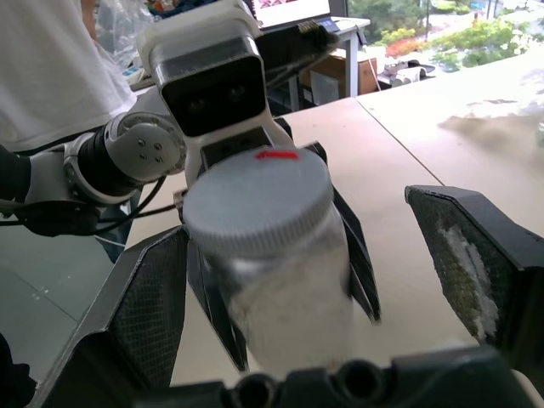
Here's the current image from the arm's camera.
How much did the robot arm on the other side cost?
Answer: Can't tell from the photo
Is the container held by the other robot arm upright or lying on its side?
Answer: Upright
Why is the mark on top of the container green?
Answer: The mark on top of the container is actually red, not green.
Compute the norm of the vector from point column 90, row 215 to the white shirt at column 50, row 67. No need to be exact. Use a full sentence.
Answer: The Euclidean distance from point column 90, row 215 to the white shirt at column 50, row 67 measures 75 cm.
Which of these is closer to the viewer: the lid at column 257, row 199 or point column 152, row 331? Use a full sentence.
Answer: Checking the lid at column 257, row 199 against point column 152, row 331, the one with less depth is point column 152, row 331.
